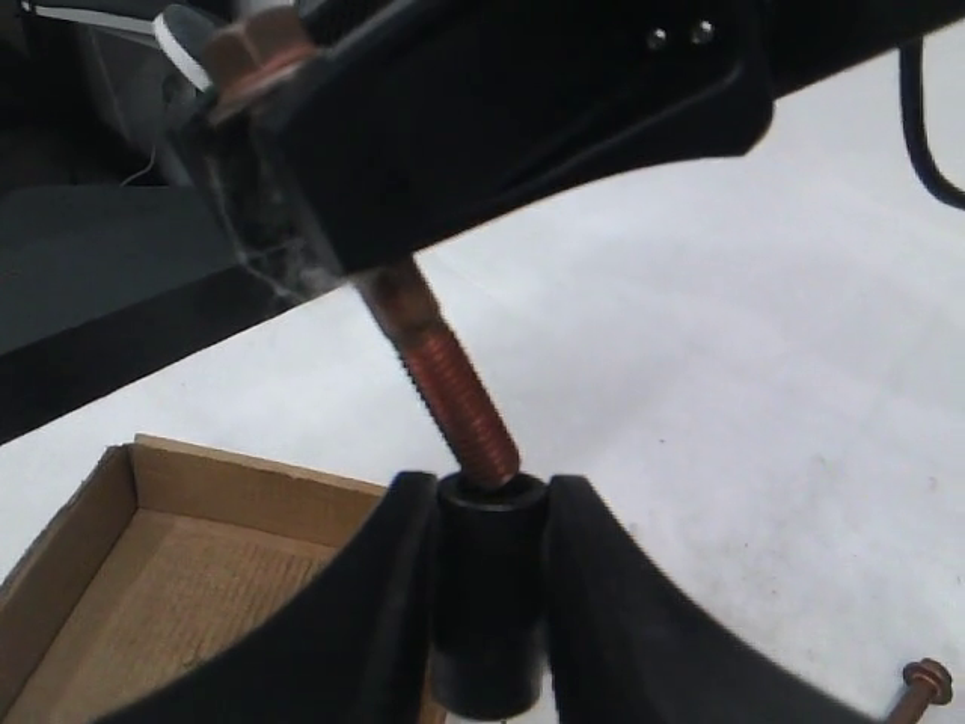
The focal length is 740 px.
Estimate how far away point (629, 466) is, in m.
0.39
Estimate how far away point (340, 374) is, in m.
0.41
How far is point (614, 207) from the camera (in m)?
0.59
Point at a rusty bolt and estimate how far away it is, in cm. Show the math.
Pixel: (456, 398)
Endpoints: (382, 269), (504, 481)
Size in the image = √((504 − 382)² + (481 − 269)²) = 245 px
Actual size ≈ 3.5 cm
Depth = focal length × actual size ÷ size in the image = 740 × 3.5 ÷ 245 = 10.6 cm
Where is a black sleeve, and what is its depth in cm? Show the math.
Pixel: (490, 619)
Endpoints: (435, 595), (542, 599)
Size in the image = √((542 − 435)² + (599 − 595)²) = 107 px
Actual size ≈ 1.5 cm
Depth = focal length × actual size ÷ size in the image = 740 × 1.5 ÷ 107 = 10.4 cm
